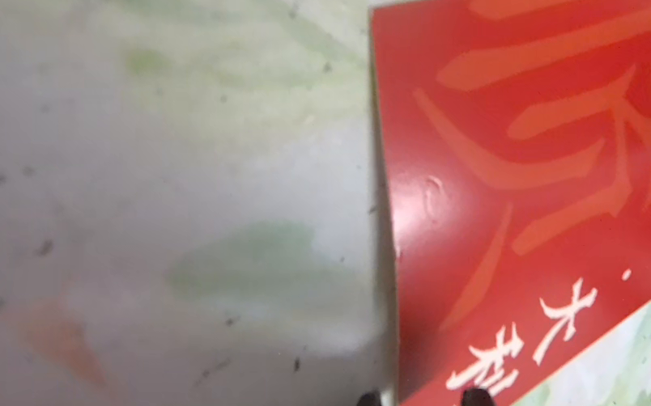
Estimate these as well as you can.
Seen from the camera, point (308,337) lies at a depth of 9.1 centimetres.
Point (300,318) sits 8.9 centimetres from the camera.
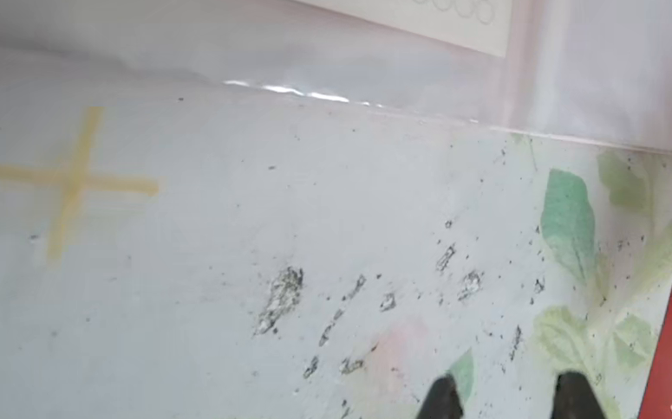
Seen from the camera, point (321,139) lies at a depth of 17.6 centimetres.
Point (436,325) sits 21.1 centimetres from the camera.
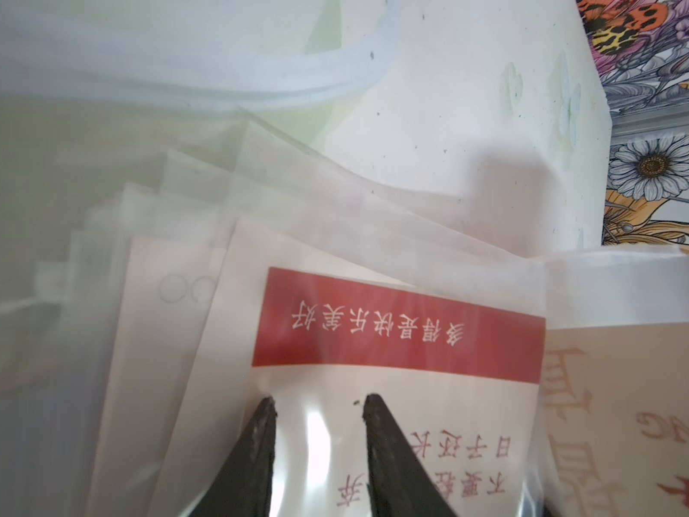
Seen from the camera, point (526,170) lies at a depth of 27.1 centimetres.
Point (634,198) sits 61.3 centimetres from the camera.
